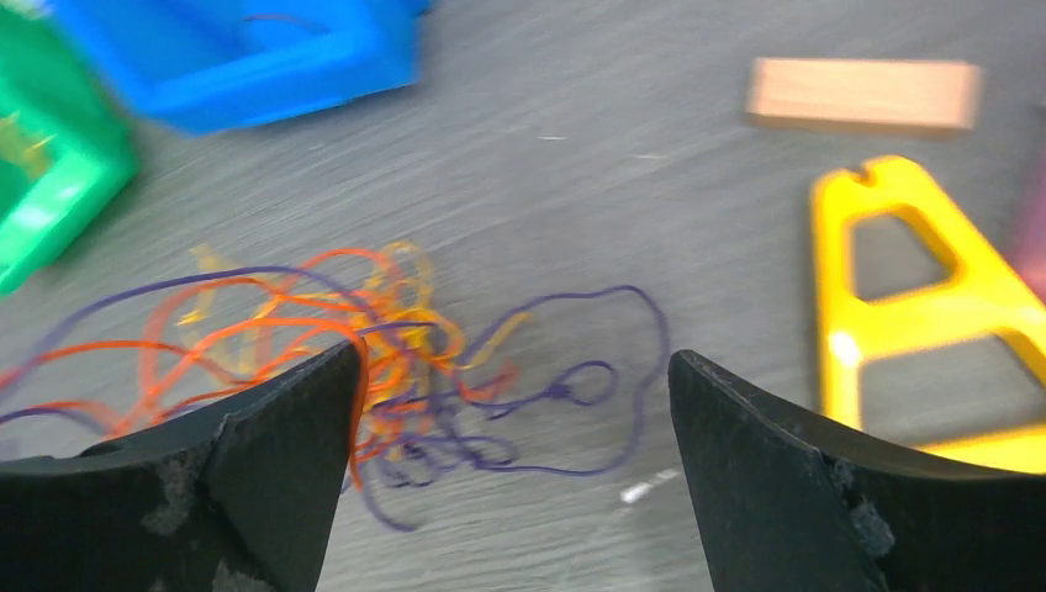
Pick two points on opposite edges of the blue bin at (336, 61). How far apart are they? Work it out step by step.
True size: about 16.2 cm
Opposite edges: (95, 67), (416, 67)
Apparent size = 416 - 95 = 321 px
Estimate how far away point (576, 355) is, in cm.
24.2
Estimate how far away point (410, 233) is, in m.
0.28
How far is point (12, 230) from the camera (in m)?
0.32
